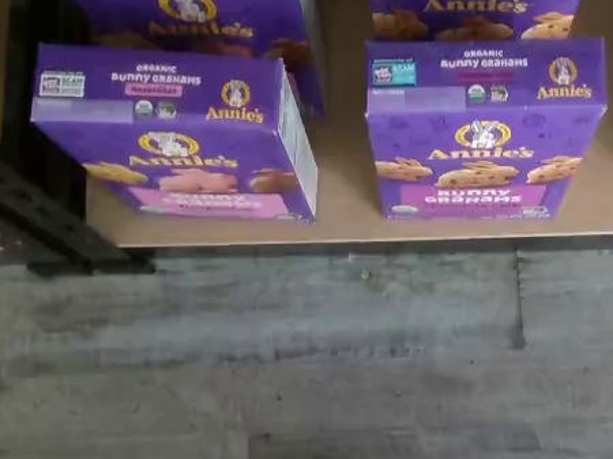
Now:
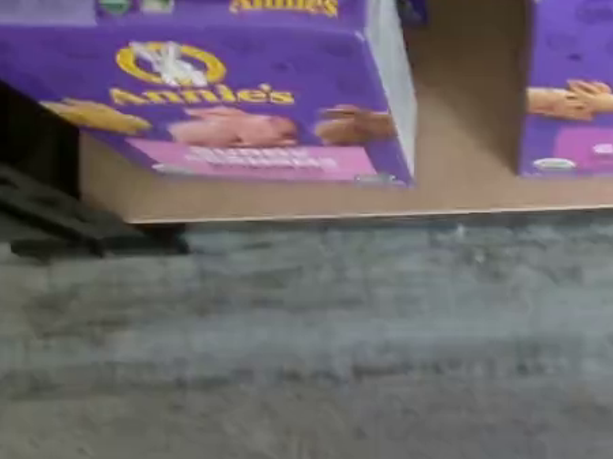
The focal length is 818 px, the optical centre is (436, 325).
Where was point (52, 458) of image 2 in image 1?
[50, 418]
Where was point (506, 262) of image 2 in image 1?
[382, 279]
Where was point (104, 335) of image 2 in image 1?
[91, 330]
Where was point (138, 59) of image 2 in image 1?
[151, 141]
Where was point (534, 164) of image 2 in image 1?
[392, 209]
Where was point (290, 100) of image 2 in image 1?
[236, 165]
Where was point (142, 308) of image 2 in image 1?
[120, 310]
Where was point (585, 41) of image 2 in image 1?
[397, 137]
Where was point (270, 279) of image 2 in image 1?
[215, 290]
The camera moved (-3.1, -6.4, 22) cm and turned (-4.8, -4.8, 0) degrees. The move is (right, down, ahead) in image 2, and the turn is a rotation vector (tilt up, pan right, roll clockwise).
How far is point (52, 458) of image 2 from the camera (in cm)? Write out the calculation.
In image 1: (50, 418)
Lens distortion: small
Without the rotation = (50, 418) rotated by (4.8, 4.8, 0) degrees = (133, 347)
Disparity in y = 347 − 458 = -111 px
Pixels from centre = 347 − 325 = 22 px
Depth = (focal length × move down − pixels from centre × move ahead) ÷ disparity = (818 × (-6.4) − 22 × 22) ÷ (-111) = (-5235.2 − 484) ÷ (-111) = -5719.2 ÷ (-111) = 51.5 cm
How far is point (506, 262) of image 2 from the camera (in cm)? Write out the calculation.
In image 1: (382, 279)
Lens distortion: small
Without the rotation = (382, 279) rotated by (4.8, 4.8, 0) degrees = (450, 210)
Disparity in x = 450 − 506 = -56 px
Pixels from centre = 450 − 436 = 14 px
Depth = (focal length × move right − pixels from centre × move ahead) ÷ disparity = (818 × (-3.1) − 14 × 22) ÷ (-56) = (-2535.8 − 308) ÷ (-56) = -2843.8 ÷ (-56) = 50.8 cm
